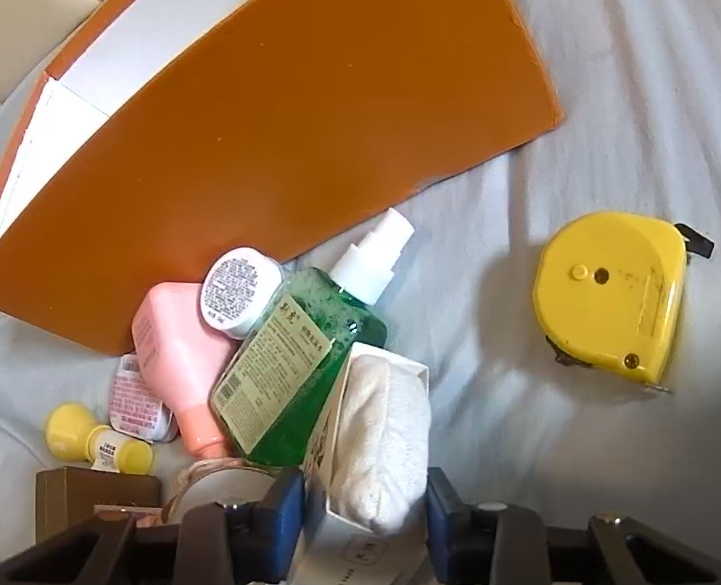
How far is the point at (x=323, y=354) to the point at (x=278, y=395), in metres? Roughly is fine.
0.03 metres
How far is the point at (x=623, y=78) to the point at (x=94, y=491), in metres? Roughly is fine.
0.31 metres
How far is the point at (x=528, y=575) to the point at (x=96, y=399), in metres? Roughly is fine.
0.33 metres
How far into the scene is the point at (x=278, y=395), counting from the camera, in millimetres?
Looks like 208 millimetres.
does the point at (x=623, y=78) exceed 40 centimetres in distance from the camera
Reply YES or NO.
NO.
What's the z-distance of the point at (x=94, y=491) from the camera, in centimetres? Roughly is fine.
The point at (x=94, y=491) sits about 23 centimetres away.
